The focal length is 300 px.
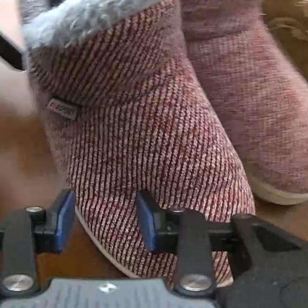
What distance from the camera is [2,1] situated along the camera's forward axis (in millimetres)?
296

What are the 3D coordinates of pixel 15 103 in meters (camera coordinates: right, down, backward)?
(-0.118, -0.042, -0.237)

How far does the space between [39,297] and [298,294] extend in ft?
0.177

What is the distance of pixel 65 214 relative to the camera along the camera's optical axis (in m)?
0.107

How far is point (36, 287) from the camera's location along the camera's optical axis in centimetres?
5.8

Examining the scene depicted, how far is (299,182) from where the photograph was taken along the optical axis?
19.2 centimetres

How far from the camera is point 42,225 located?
0.095 metres

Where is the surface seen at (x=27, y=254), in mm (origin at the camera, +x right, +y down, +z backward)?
(-31, 26, -69)

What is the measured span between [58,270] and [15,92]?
0.155m

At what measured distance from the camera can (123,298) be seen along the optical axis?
0.057 meters

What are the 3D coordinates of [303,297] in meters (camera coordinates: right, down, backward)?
(0.032, 0.030, -0.054)

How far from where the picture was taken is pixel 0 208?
0.654ft

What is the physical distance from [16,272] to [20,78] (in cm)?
22.8

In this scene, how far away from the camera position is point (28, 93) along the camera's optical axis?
242 mm

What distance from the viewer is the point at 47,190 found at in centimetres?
20.8
